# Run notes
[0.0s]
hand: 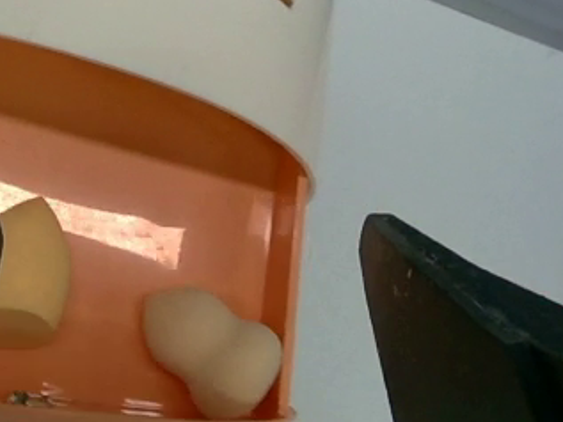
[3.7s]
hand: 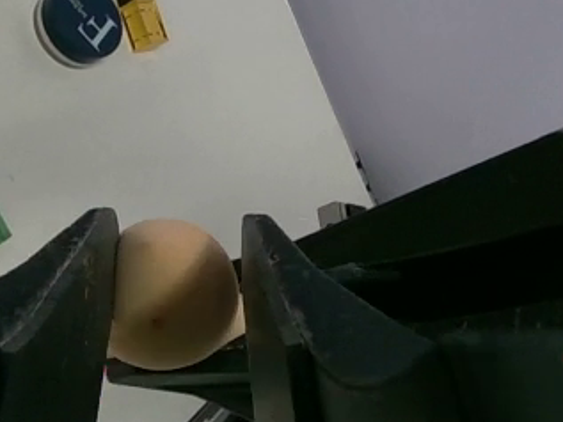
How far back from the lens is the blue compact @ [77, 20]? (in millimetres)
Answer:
479
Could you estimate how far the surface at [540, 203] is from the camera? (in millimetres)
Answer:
168
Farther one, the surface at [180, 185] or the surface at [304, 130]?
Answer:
surface at [304, 130]
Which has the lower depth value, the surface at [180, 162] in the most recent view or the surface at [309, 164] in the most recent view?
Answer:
surface at [180, 162] in the most recent view
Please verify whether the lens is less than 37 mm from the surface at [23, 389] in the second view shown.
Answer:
No.
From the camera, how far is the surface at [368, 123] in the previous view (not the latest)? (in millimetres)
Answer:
544
